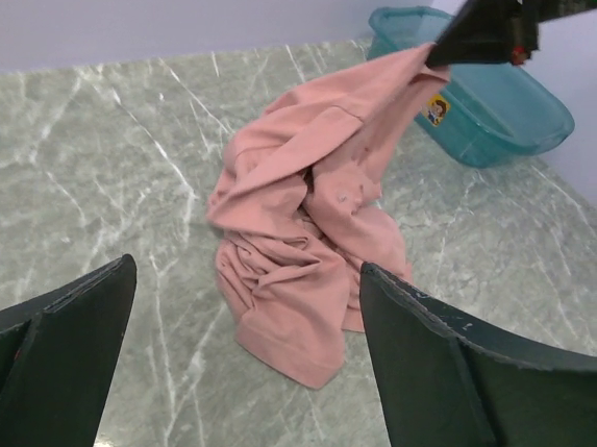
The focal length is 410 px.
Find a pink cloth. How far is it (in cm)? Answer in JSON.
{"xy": [299, 182], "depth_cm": 42.9}
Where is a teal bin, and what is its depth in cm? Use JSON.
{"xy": [494, 117], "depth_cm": 77.3}
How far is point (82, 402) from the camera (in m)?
0.108
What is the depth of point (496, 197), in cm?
63.1
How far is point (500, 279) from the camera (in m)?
0.529
